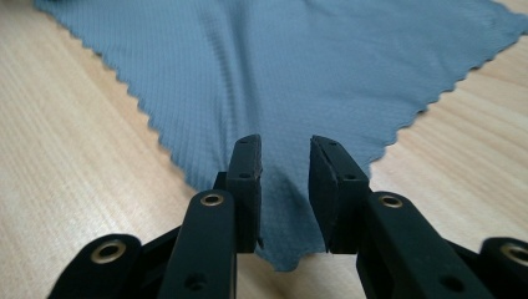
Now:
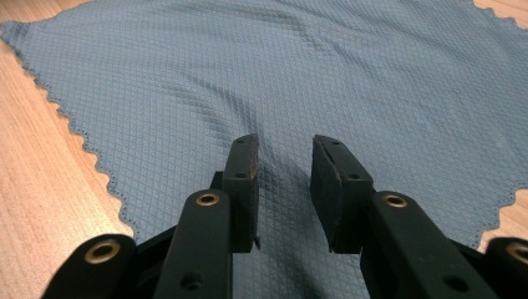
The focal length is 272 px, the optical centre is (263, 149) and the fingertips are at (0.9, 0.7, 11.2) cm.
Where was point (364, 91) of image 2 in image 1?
[326, 32]
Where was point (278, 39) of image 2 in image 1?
out of view
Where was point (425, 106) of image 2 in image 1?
[375, 41]
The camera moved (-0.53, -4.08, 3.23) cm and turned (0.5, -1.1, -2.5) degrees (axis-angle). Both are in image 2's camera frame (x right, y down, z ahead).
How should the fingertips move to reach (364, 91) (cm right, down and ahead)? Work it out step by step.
Same point in image 1: (326, 32)
Lens distortion: small
Without the rotation = (326, 32) rotated by (-0.5, 1.1, 2.5) degrees = (336, 37)
Parallax in y = 37 − 91 = -54 px
Pixels from centre = 37 − 149 = -112 px
Depth = (focal length × move down − pixels from centre × move ahead) / parallax = (272 × (-4.08) − (-112) × 3.23) / (-54) = (-1109.76 − (-361.76)) / (-54) = -748 / (-54) = 13.9 cm
Right of the camera = (x − centre x) × depth / focal length = (364 − 263) × 13.9 / 272 = 5.2 cm
Down from the camera = (y − centre y) × depth / focal length = (91 − 149) × 13.9 / 272 = -3.0 cm
From the fingertips = (right, down, depth) − fingertips = (5.2, -3.0, 13.9) − (0.9, 0.7, 11.2) = (4.3, -3.7, 2.7) cm
Between the fingers? no
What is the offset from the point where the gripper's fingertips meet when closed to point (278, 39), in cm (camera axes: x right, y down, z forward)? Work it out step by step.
Same point in image 1: out of view, so can't triangulate
Estimated depth ≈ 15.8 cm
Right of the camera = (x − centre x) × depth / focal length = (278 − 263) × 15.8 / 272 = 0.9 cm
Down from the camera = (y − centre y) × depth / focal length = (39 − 149) × 15.8 / 272 = -6.4 cm
From the fingertips = (right, down, depth) − fingertips = (0.9, -6.4, 15.8) − (0.9, 0.7, 11.2) = (0.0, -7.1, 4.6) cm
Between the fingers? no
